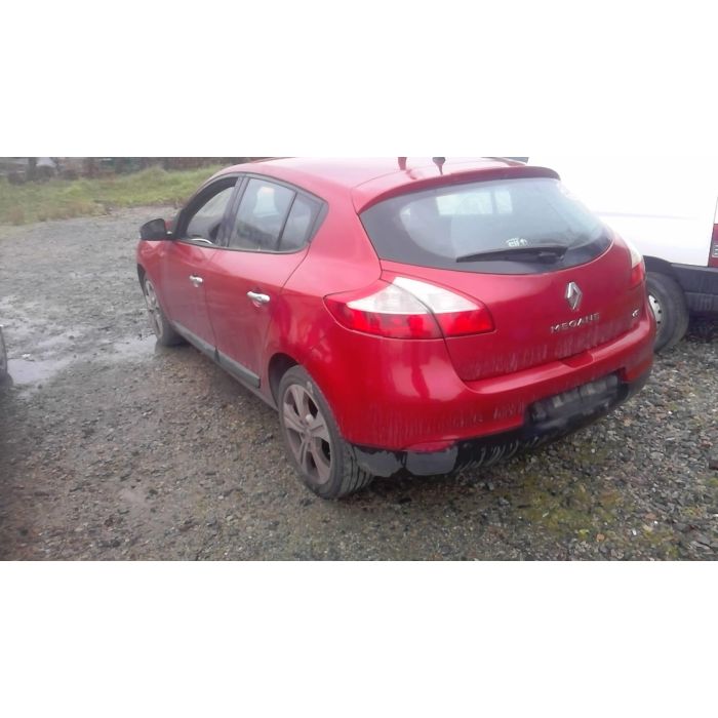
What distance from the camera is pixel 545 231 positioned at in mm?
1926

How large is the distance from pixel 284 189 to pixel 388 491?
120cm

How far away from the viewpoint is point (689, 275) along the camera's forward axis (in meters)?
2.96

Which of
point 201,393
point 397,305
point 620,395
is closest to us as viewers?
point 397,305

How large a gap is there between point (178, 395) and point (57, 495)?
78cm

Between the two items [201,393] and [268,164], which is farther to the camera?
[201,393]

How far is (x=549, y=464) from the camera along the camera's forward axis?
2.21m

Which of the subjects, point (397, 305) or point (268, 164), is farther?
point (268, 164)

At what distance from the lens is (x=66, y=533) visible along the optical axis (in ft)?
6.66

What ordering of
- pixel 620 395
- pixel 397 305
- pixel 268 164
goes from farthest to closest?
pixel 268 164
pixel 620 395
pixel 397 305

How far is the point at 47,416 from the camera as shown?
2.59 meters

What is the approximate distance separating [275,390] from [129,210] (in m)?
1.24

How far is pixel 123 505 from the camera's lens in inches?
84.9

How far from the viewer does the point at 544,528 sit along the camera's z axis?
1925 mm

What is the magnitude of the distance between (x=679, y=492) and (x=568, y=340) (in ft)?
2.20

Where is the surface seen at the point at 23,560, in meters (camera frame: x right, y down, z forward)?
(-1.07, 0.64, 1.94)

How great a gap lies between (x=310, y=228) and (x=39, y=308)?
132 centimetres

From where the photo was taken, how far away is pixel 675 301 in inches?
120

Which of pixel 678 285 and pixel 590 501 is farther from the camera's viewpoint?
pixel 678 285

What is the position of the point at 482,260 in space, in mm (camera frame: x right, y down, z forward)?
(360, -288, 1777)

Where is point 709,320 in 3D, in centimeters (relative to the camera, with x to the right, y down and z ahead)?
(181, -20, 316)

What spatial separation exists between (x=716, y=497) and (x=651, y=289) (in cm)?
139

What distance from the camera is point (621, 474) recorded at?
7.00 ft
